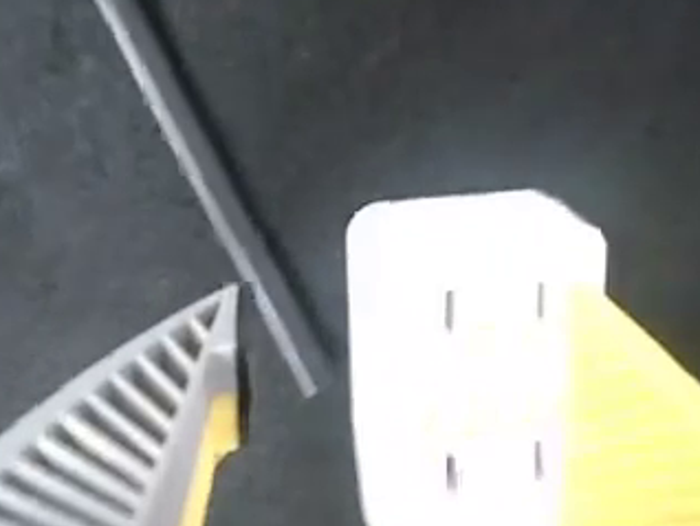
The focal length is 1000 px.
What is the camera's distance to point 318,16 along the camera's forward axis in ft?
0.430

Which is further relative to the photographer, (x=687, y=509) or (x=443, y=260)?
(x=443, y=260)

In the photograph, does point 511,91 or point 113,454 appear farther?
point 511,91

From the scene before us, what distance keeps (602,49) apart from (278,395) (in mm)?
67

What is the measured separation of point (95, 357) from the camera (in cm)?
14.5

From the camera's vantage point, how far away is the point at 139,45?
130mm

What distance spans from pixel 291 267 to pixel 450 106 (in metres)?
0.032

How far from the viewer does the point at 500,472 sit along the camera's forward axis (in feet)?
0.428

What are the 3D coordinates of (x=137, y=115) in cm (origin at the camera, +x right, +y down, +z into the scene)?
(-2.9, -2.0, 13.3)

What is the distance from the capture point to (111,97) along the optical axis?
132 mm

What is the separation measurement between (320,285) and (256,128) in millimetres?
25

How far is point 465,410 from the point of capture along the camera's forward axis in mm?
126

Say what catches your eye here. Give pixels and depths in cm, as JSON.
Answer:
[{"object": "white plug", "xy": [463, 399], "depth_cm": 12.5}]

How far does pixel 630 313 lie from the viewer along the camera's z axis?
0.492ft

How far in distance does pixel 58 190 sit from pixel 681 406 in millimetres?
83

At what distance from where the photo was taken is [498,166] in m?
0.140

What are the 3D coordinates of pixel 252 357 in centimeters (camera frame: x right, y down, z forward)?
(-1.4, 1.4, 14.7)
